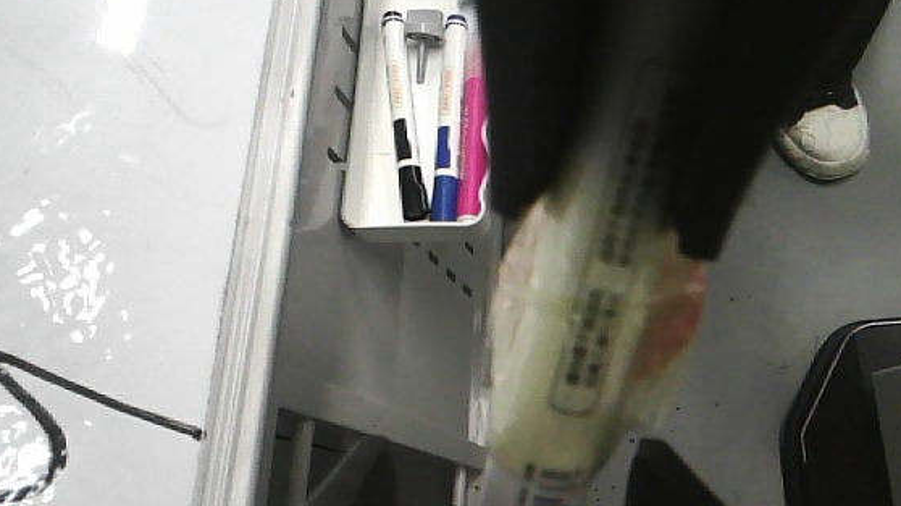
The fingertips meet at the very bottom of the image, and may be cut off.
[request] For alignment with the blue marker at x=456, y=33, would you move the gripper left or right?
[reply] left
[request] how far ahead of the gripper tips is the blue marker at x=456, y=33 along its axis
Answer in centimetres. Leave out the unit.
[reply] 41.2
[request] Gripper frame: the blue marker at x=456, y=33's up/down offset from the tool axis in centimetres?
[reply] up 3.5
